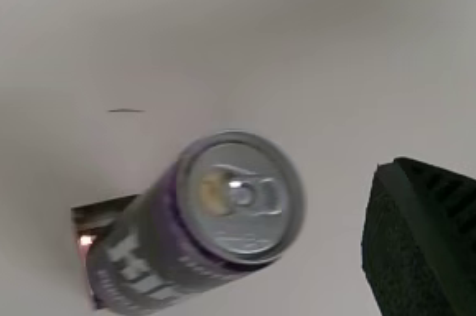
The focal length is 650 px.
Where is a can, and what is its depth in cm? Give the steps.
Location: (221, 213)
Edge pixels: (152, 187), (241, 276)
Size in pixels = sqrt((241 - 152)^2 + (276 - 187)^2) = 126 px
Actual size ≈ 5.1 cm
Distance = focal length * actual size / size in pixels = 650 * 5.1 / 126 = 26.3 cm
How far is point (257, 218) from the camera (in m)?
0.251
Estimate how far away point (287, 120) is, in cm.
45.7
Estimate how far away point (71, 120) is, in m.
0.399
